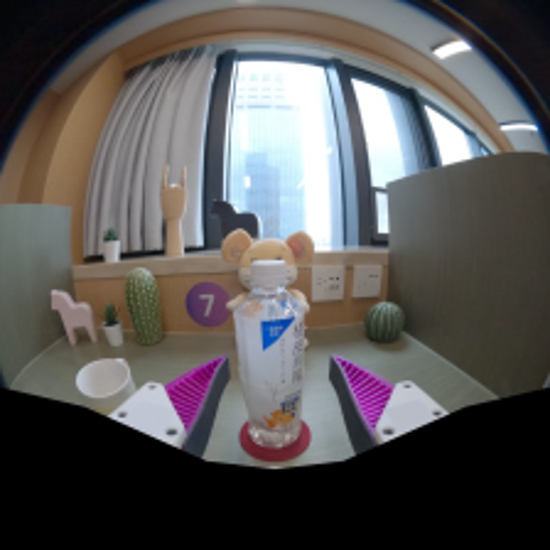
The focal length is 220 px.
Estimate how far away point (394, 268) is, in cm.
53.2
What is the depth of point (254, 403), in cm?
17.8
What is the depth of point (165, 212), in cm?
55.2
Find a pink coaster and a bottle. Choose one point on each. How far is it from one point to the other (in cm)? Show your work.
Pink coaster: at (295, 450), depth ≈ 18.4 cm
Bottle: at (271, 322), depth ≈ 15.8 cm
Gap across the image ≈ 17.1 cm
Depth gap = 18.4 - 15.8 = 2.6 cm
Straight-line distance = √(gap across the image² + depth gap²) = √(17.1² + 2.6²) = 17.3 cm
